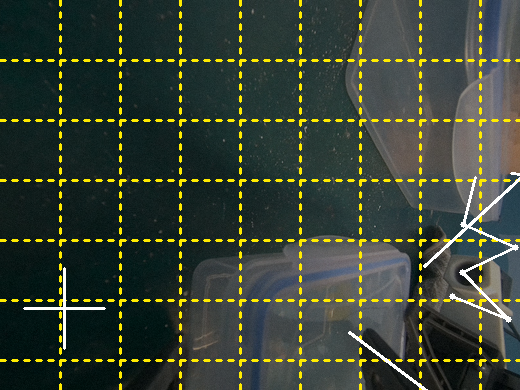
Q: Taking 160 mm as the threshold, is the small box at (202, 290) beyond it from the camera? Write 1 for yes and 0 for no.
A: 0
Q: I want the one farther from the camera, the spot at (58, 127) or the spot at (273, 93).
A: spot at (273, 93)
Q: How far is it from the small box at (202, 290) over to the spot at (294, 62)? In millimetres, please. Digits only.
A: 129
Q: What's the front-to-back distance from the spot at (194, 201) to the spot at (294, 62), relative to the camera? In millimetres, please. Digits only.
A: 34
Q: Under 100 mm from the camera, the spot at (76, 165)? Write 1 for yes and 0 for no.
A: 1
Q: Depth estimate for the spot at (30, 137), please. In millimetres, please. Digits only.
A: 70
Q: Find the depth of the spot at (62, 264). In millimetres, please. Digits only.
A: 75
